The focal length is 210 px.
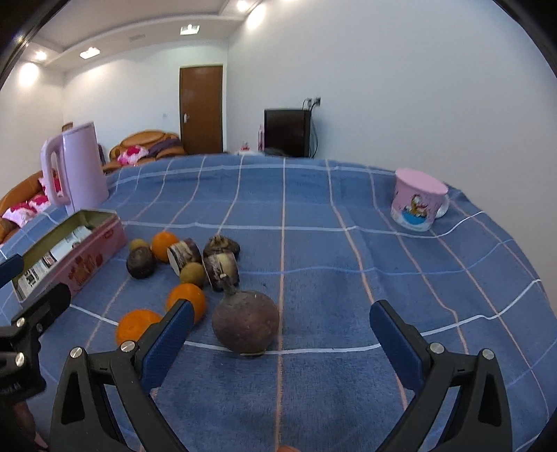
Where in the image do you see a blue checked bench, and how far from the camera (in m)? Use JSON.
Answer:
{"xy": [313, 216], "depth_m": 0.332}

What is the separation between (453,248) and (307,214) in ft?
0.826

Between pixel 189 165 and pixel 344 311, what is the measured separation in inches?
16.46

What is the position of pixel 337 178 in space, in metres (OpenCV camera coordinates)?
(0.110, -0.118, 0.394)

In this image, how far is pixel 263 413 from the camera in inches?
4.04

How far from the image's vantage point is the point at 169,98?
9.802 feet

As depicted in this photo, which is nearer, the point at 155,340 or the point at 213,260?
the point at 155,340

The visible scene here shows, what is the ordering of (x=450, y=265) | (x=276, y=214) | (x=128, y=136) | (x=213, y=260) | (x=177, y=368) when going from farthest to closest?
1. (x=128, y=136)
2. (x=276, y=214)
3. (x=450, y=265)
4. (x=213, y=260)
5. (x=177, y=368)

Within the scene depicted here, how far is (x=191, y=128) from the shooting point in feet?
11.584

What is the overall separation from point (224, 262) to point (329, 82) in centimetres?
163.7

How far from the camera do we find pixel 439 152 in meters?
0.752

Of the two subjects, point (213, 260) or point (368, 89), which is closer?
point (213, 260)

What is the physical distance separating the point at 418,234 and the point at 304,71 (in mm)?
1833

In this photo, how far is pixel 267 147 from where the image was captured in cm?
204.8

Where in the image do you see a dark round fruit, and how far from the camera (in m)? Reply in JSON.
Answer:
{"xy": [245, 323], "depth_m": 0.125}

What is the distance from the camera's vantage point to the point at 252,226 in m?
0.302

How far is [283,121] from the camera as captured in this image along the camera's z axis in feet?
5.486

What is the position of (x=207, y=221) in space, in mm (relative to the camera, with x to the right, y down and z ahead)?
(-110, -27, 309)

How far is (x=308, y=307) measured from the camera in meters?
0.181
